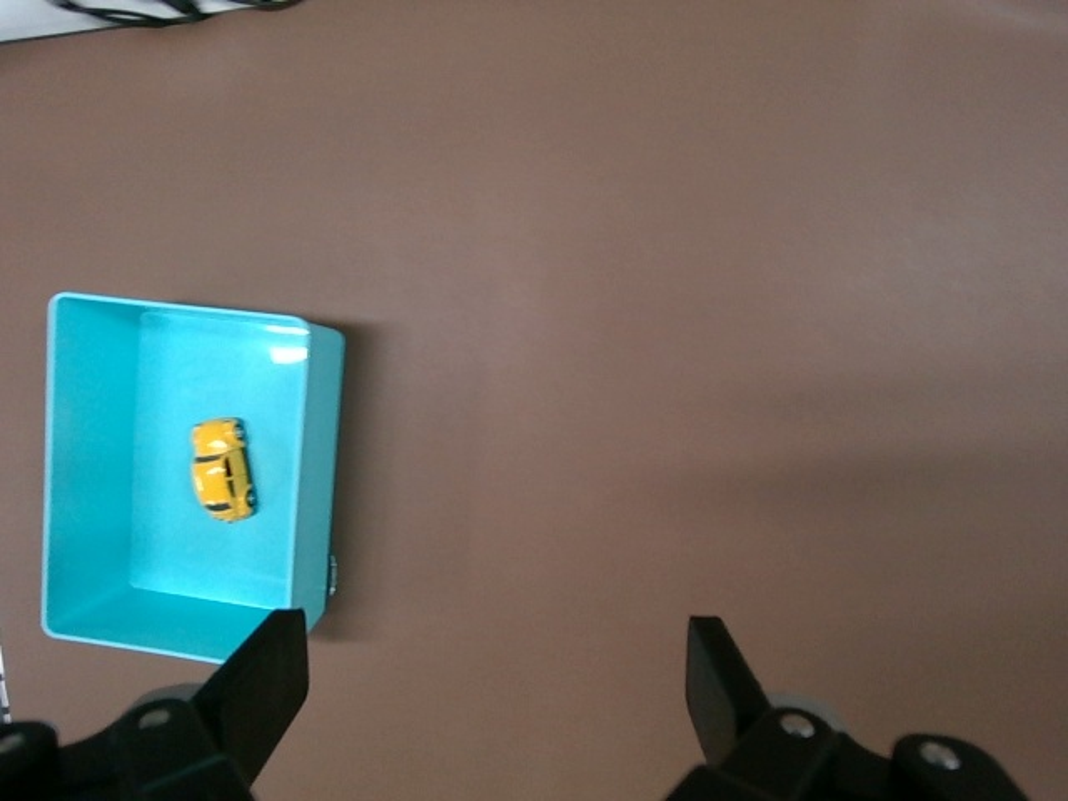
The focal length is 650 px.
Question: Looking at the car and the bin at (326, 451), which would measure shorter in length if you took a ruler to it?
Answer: car

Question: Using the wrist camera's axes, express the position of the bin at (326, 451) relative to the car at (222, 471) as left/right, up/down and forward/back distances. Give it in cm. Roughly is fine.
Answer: right by 11; up by 2; back by 2

